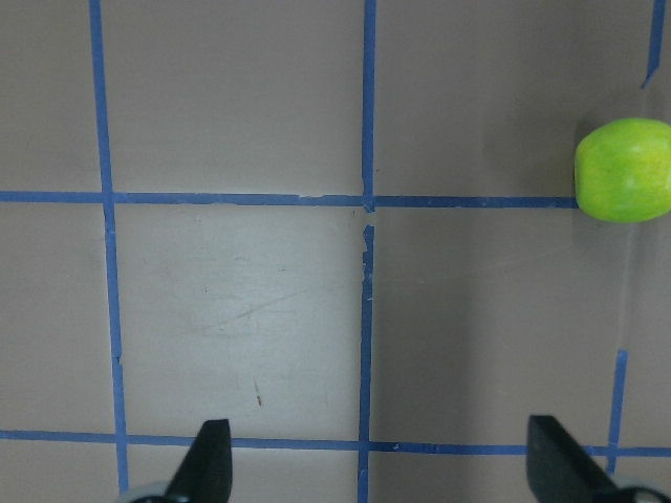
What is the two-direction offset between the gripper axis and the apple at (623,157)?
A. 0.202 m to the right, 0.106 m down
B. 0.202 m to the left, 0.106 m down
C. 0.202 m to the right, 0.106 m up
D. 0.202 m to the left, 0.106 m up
C
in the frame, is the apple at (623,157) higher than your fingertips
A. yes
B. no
A
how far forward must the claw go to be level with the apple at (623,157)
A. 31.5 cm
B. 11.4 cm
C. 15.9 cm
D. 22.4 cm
D
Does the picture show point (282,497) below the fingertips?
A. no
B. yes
B
